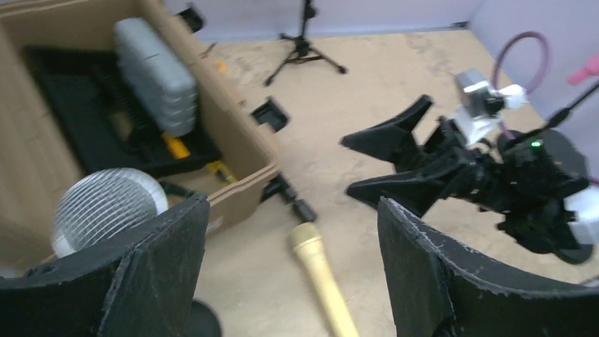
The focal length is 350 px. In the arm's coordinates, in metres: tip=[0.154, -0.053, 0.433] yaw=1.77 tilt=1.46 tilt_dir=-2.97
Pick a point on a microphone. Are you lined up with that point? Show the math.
Microphone: pixel (115, 198)
Spot straight below the gripper: (249, 333)
Gap right in the image ~ -0.087 m
Gap up in the image ~ 0.015 m
Image right, in the arm's axes = (cos(yaw), sin(yaw)) = (cos(1.77), sin(1.77)) = (-0.198, 0.980)
Image up, in the arm's axes = (-sin(yaw), cos(yaw)) = (-0.980, -0.198)
Move = gap right * image right + gap up * image up = -0.087 * (-0.198, 0.980) + 0.015 * (-0.980, -0.198) = (0.003, -0.088) m
Target = tip + move = (0.154, -0.053) + (0.003, -0.088) = (0.157, -0.141) m
Length of the move = sqrt(0.003**2 + (-0.088)**2) = 0.088 m
Lined up (within 0.02 m)? 0.088 >= 0.02, so no
